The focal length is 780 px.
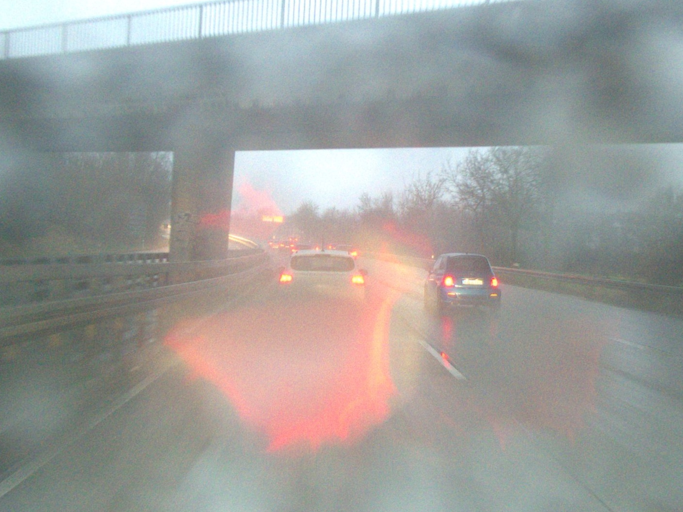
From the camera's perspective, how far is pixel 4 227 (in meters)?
48.4

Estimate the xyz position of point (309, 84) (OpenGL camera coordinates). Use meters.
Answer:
(-0.80, 4.06, -19.40)

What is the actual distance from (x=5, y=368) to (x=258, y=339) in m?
5.23

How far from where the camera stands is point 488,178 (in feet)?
62.8

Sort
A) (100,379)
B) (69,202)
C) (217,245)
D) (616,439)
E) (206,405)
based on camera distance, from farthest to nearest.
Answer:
(69,202) → (217,245) → (100,379) → (206,405) → (616,439)

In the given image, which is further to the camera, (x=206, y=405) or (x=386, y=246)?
(x=386, y=246)

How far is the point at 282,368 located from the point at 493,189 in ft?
26.5

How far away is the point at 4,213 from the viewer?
47.8 meters

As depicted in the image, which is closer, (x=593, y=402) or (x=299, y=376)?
(x=593, y=402)

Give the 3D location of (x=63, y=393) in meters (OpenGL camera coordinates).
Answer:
(-2.68, -1.26, -7.60)

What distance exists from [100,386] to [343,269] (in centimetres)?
618

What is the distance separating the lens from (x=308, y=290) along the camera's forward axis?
44.7ft

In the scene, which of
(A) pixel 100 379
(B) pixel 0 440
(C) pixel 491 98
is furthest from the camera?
(C) pixel 491 98

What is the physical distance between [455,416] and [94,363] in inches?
183

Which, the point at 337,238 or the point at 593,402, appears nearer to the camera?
the point at 593,402

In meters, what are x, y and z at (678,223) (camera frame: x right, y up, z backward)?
(11.78, 1.06, -27.09)

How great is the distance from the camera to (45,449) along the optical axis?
577 centimetres

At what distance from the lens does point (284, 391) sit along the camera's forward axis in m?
13.5

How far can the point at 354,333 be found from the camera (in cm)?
1362

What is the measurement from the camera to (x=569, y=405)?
25.8ft

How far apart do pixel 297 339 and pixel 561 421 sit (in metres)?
7.10

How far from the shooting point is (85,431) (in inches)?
260

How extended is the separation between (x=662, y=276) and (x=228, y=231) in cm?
1533
